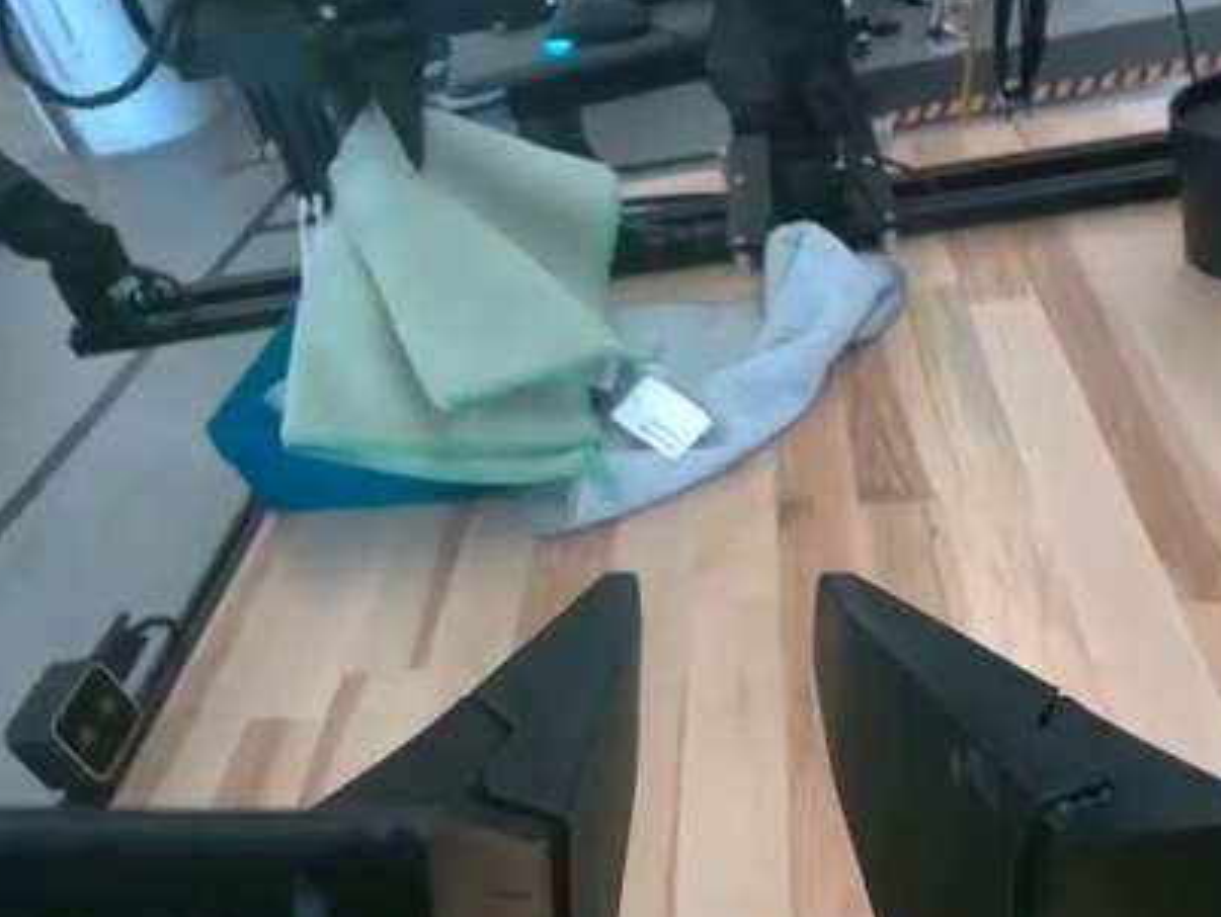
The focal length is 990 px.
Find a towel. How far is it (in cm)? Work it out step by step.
Position in the image: (457, 341)
Edge pixels: (424, 477), (502, 133)
Apparent span = √((502 - 424)² + (477 - 133)²) = 353 px
Actual span ≈ 19.3 cm
Distance = focal length × actual span / apparent span = 990 × 19.3 / 353 = 54.1 cm
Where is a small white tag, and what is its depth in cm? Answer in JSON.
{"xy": [651, 414], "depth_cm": 56.7}
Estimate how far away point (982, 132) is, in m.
0.852
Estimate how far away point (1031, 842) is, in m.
0.060
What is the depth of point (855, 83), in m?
0.702
